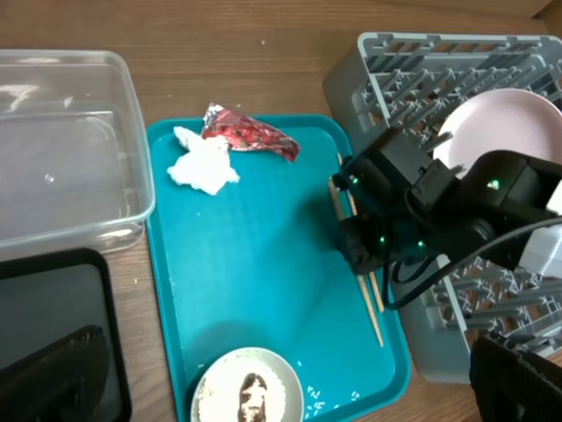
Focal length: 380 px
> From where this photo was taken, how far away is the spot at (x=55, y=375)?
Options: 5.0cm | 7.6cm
7.6cm
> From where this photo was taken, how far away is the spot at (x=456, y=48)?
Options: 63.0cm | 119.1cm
63.0cm
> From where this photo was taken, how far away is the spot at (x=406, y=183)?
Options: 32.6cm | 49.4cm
32.6cm
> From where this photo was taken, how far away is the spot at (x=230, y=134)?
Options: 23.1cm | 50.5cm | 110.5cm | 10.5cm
50.5cm
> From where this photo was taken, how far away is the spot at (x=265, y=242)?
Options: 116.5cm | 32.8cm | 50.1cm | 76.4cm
50.1cm
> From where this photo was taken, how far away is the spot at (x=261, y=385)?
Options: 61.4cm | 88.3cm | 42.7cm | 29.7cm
42.7cm
